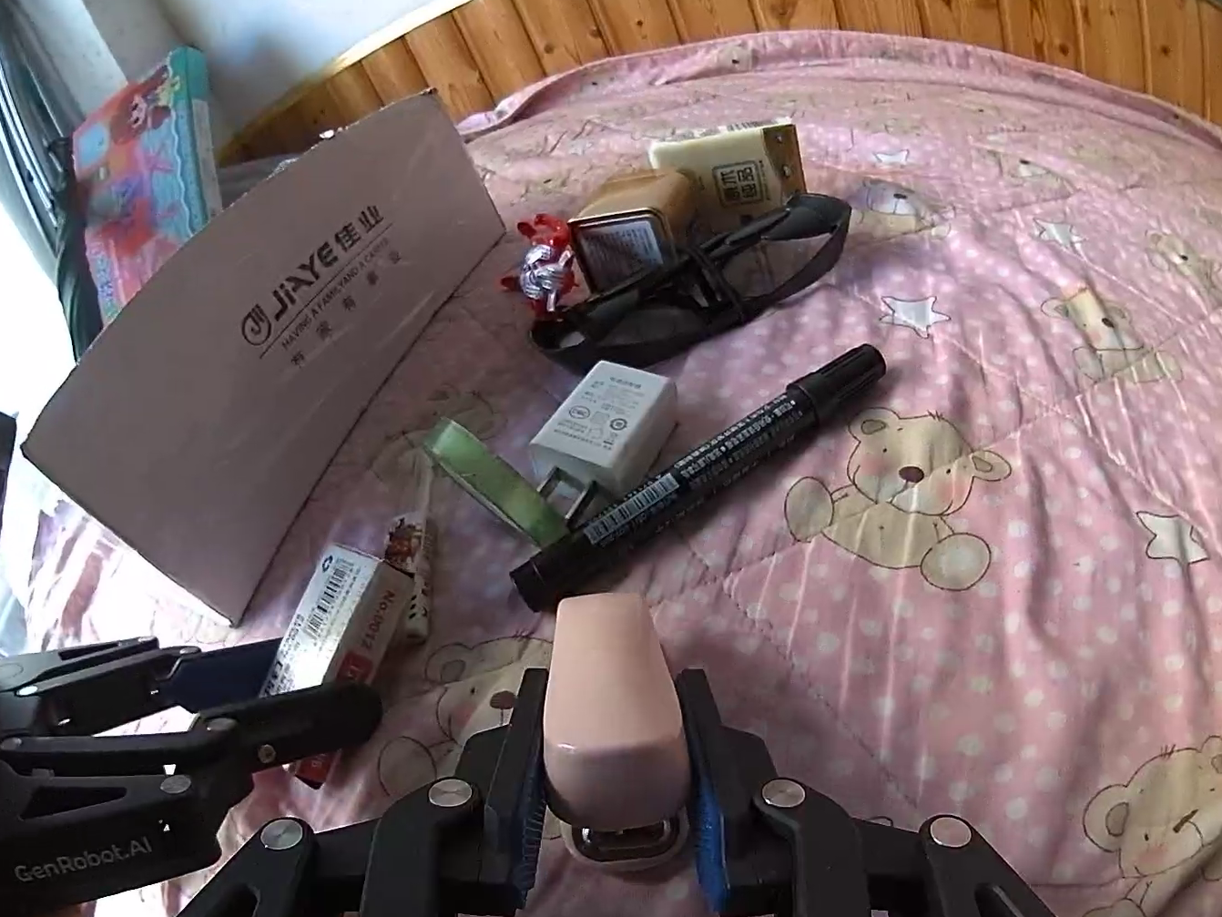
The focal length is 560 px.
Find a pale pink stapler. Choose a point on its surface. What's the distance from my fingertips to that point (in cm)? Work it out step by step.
Where the fingertips would meet: pixel (613, 695), depth ~ 12.9 cm
Pale pink stapler: pixel (617, 769), depth ~ 8.3 cm
Ahead = object depth - fingertip depth = 8.3 - 12.9 = -4.6 cm
Right of the fingertips ~ 0.0 cm
Down from the fingertips ~ 0.0 cm
Total distance = sqrt(ahead**2 + right**2 + down**2) = sqrt((-4.6)**2 + 0.0**2 + 0.0**2) = 4.6 cm
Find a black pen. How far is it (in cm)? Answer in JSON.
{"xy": [562, 567], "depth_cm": 15.2}
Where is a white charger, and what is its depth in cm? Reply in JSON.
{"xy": [603, 440], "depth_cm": 15.9}
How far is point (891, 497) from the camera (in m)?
0.14
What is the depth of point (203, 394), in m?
0.18
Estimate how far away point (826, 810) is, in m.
0.07
